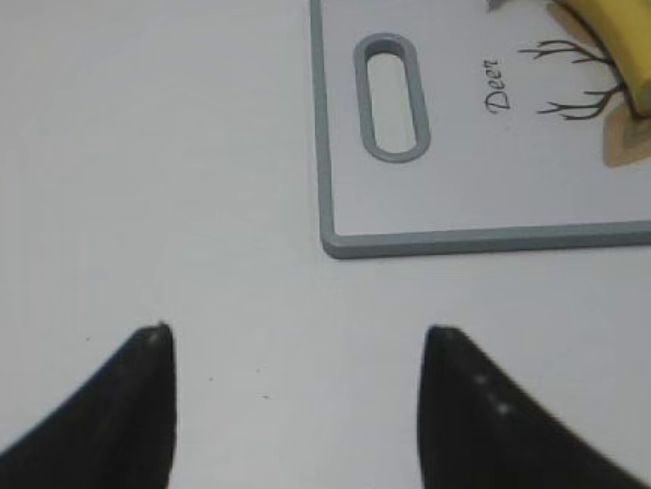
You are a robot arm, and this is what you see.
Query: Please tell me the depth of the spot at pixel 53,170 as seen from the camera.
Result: 44 cm
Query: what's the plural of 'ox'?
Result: oxen
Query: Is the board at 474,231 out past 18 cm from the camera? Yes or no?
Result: yes
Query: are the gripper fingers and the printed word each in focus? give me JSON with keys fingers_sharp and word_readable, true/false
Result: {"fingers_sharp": false, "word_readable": true}
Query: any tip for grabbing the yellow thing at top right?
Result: Bring it fully into view, then grip gently.
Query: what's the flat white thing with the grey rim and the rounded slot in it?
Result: It looks like a cutting board with a handle slot.
